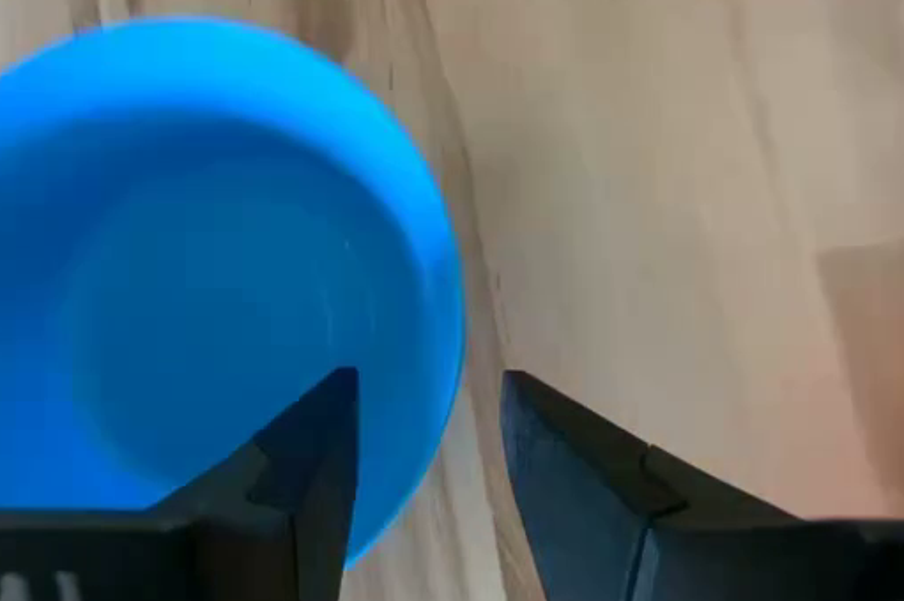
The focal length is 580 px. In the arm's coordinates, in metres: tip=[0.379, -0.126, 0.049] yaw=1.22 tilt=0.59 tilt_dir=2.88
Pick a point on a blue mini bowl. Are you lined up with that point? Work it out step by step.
Blue mini bowl: pixel (154, 258)
Spot straight below the gripper: (439, 406)
Offset right in the picture: about -0.070 m
Offset up in the picture: about 0.036 m
Picture right, in the arm's axes = (cos(yaw), sin(yaw)) = (cos(1.22), sin(1.22)) = (0.344, 0.939)
Picture up, in the arm's axes = (-sin(yaw), cos(yaw)) = (-0.939, 0.344)
Move = offset right * picture right + offset up * picture up = -0.070 * (0.344, 0.939) + 0.036 * (-0.939, 0.344) = (-0.058, -0.053) m
Target = tip + move = (0.379, -0.126) + (-0.058, -0.053) = (0.321, -0.179) m
Distance to move = sqrt((-0.058)^2 + (-0.053)^2) = 0.079 m
Lined up (within 0.02 m)? 0.079 >= 0.02, so no
